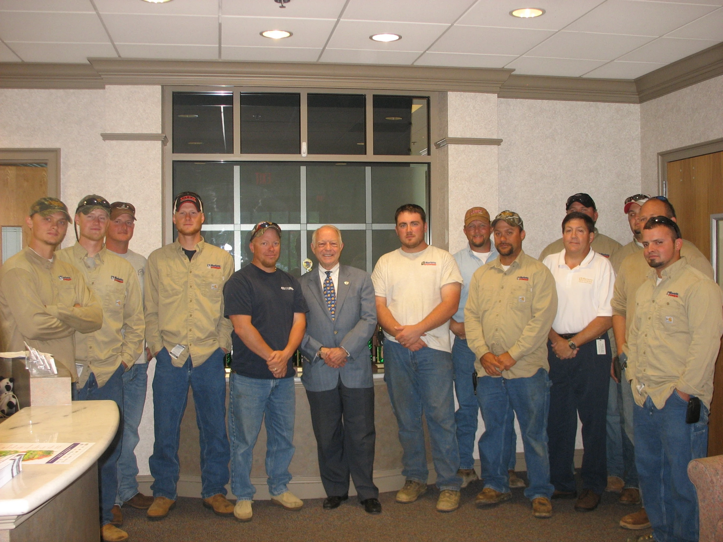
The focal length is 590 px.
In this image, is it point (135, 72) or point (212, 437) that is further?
point (135, 72)

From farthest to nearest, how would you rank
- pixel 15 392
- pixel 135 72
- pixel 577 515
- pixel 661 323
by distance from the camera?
pixel 135 72
pixel 577 515
pixel 661 323
pixel 15 392

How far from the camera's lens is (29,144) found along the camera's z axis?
4598mm

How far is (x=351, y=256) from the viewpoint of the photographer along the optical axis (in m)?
5.45

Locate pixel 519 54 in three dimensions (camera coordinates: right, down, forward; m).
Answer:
(1.19, -1.64, 4.45)

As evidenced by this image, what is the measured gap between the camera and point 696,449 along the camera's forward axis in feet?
9.54

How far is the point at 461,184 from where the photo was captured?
4.81m

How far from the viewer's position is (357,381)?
3676mm

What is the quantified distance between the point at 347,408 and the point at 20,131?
336cm

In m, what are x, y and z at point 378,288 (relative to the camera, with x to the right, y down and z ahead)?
(0.11, 0.12, 3.91)

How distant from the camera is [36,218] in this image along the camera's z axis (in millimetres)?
3021

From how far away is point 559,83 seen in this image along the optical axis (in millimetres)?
5035

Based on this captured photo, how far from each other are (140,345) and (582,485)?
299 centimetres

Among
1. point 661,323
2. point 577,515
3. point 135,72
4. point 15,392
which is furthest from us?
point 135,72

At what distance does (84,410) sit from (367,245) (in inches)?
128

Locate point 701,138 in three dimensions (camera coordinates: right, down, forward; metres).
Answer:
(2.60, -1.02, 4.52)

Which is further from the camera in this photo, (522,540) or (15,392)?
(522,540)

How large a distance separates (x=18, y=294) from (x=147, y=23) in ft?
6.33

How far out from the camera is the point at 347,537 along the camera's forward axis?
3.37 meters

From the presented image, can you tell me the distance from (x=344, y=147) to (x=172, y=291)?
7.08 ft

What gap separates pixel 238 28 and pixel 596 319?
2.96 metres

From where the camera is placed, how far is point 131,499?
3.86 m

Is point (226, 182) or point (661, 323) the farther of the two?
point (226, 182)
